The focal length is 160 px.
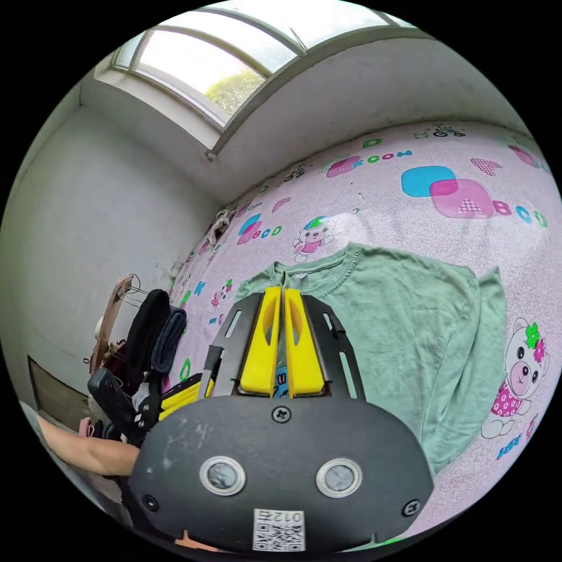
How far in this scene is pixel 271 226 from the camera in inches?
33.75

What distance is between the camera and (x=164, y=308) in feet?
2.810

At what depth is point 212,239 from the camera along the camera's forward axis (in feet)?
4.788

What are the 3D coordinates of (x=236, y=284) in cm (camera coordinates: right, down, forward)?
(-19.9, -1.7, 77.2)

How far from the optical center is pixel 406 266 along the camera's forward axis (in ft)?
1.018

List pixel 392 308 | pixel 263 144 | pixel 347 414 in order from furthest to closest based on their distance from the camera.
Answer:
1. pixel 263 144
2. pixel 392 308
3. pixel 347 414

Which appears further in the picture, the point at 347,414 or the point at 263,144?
the point at 263,144

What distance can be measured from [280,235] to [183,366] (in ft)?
2.749

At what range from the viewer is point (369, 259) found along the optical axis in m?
0.386

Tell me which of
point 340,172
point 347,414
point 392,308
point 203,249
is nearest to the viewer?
point 347,414

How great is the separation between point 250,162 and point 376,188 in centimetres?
145.7

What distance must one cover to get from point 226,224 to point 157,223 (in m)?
1.137

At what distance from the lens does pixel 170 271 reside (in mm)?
1976

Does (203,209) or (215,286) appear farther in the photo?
(203,209)

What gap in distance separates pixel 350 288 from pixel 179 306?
1.424 meters

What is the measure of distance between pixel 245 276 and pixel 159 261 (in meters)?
1.814

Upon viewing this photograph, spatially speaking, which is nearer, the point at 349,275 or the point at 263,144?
the point at 349,275

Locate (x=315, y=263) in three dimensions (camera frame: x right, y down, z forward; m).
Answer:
(0.112, -0.077, 0.496)

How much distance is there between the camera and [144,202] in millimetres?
1560

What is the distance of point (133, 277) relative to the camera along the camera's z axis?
1.407 metres

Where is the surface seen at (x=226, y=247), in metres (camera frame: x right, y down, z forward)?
(-0.395, -0.310, 1.193)

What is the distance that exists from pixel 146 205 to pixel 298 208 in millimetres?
2107

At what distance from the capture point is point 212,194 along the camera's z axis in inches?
80.50
